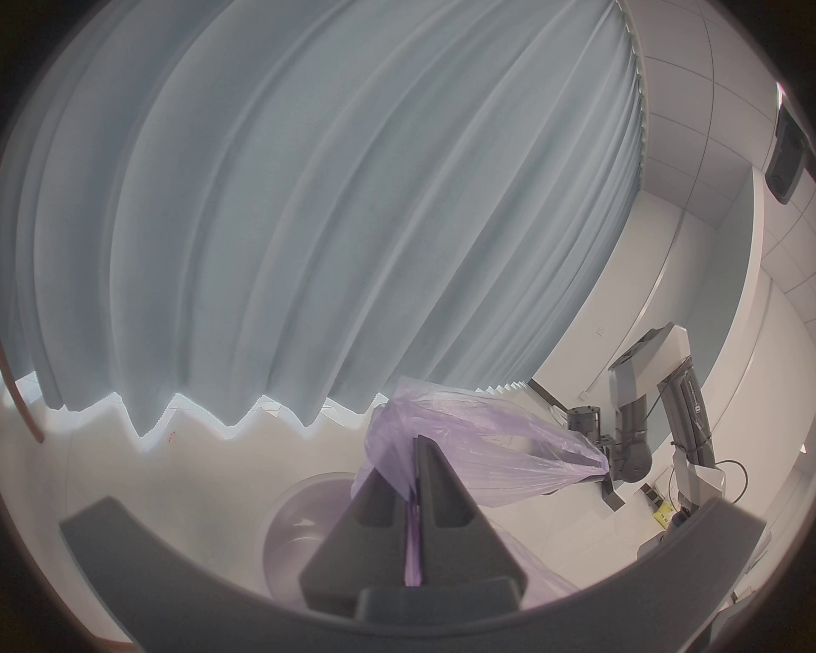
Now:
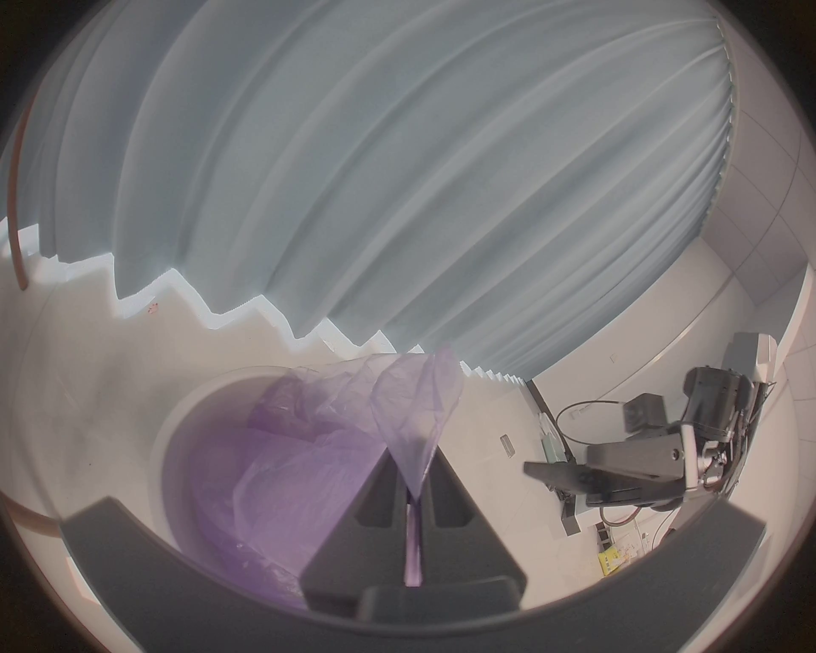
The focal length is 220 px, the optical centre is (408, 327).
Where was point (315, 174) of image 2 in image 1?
[285, 290]
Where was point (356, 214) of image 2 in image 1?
[329, 311]
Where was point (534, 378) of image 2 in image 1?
[533, 377]
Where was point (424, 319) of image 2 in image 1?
[413, 370]
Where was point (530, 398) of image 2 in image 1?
[537, 396]
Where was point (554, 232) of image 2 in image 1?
[505, 259]
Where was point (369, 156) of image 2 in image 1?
[326, 259]
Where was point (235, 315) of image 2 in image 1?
[247, 420]
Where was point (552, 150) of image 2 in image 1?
[481, 195]
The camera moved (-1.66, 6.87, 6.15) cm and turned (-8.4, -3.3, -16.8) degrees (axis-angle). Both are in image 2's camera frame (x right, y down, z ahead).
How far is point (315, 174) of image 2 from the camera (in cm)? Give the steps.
Same point in image 1: (285, 290)
Lens distortion: too large to triangulate
Depth ≈ 29.8 cm
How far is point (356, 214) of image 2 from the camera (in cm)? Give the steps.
Same point in image 1: (329, 311)
Lens distortion: too large to triangulate
Depth ≈ 36.0 cm
